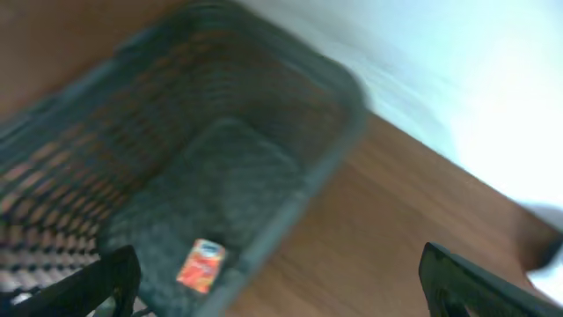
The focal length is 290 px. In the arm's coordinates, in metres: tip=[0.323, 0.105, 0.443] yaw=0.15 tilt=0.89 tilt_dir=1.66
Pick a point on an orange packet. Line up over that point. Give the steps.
Orange packet: at (203, 263)
Where the gripper would land: (260, 285)
Gap right in the image ≈ -0.095 m
Gap up in the image ≈ 0.029 m
Image right, in the arm's axes = (cos(yaw), sin(yaw)) = (cos(0.15), sin(0.15)) = (0.989, 0.149)
Image up, in the arm's axes = (-sin(yaw), cos(yaw)) = (-0.149, 0.989)
Move = gap right × image right + gap up × image up = -0.095 × (0.989, 0.149) + 0.029 × (-0.149, 0.989) = (-0.098, 0.015) m
New position = tip + move = (0.323, 0.105) + (-0.098, 0.015) = (0.225, 0.120) m
Distance to move = √((-0.098)² + 0.015²) = 0.099 m
Lined up before moving (within 0.02 m)? 0.099 ≥ 0.02, so no
